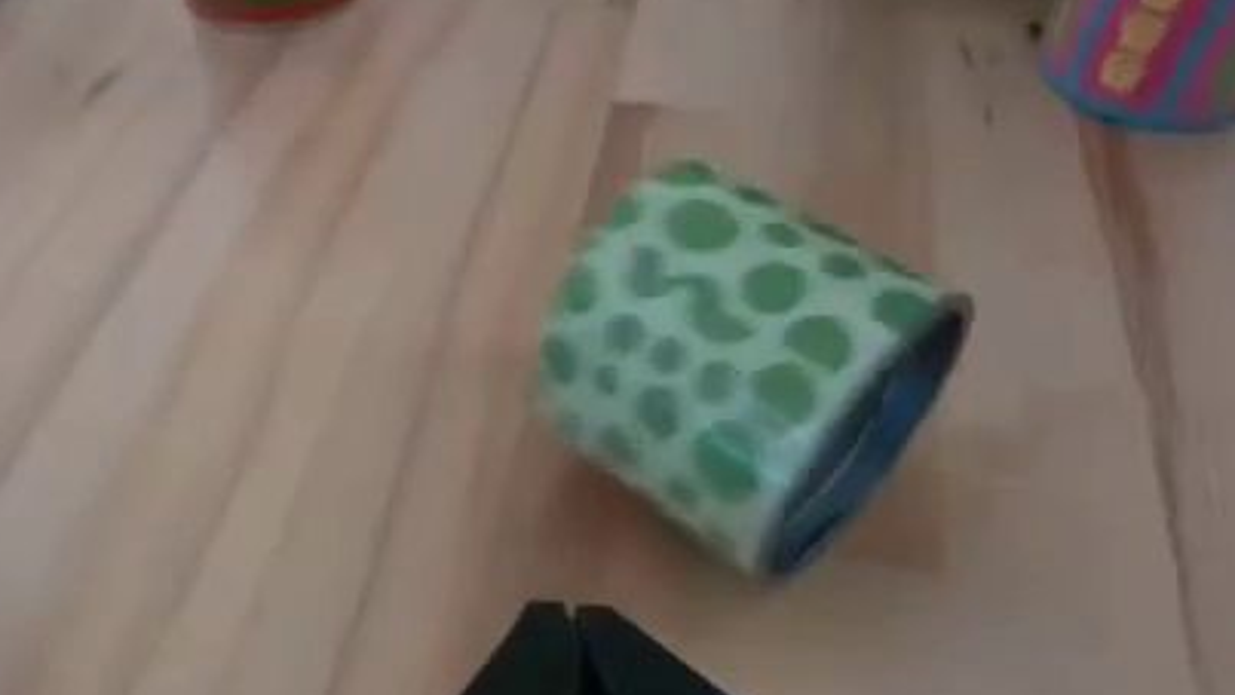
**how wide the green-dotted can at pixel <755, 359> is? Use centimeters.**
5.9 cm, roughly.

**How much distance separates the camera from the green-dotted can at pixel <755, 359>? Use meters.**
Estimated at 0.163 m.

